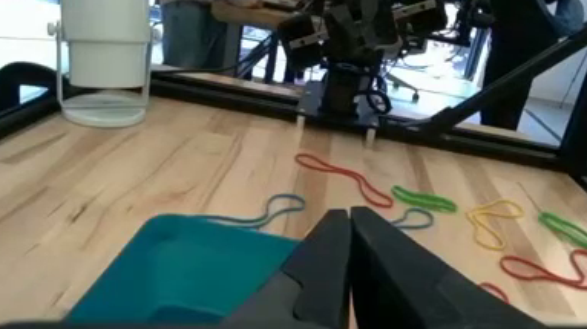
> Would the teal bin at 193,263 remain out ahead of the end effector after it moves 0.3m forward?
No
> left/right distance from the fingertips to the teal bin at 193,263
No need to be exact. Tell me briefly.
Something like 0.09m to the left.
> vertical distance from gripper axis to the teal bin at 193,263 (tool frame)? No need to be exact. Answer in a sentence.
Moving 0.14m down aligns it.
